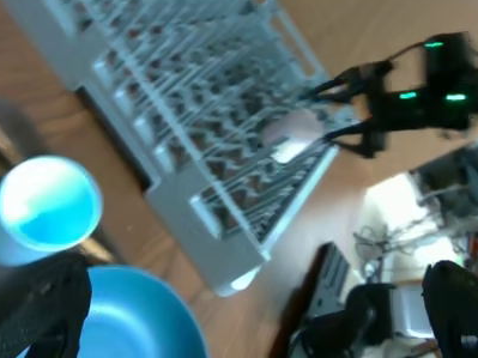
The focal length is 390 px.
The axial distance from the jaws to the light-blue cup is eight inches.
Taken left-right from the claw, the light-blue cup is located eight inches to the left.
